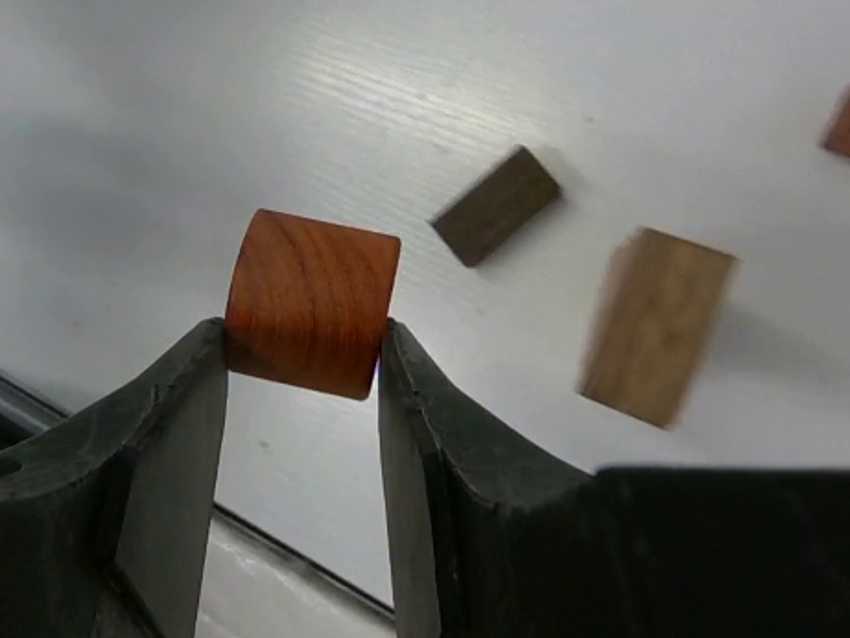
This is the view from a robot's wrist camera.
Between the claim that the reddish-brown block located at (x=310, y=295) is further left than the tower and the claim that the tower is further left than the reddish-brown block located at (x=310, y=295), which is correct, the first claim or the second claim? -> the first claim
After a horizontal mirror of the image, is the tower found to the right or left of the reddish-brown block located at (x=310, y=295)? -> left
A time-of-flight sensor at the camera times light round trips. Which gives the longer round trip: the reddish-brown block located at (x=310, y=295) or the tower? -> the tower
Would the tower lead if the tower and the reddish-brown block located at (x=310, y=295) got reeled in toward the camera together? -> no
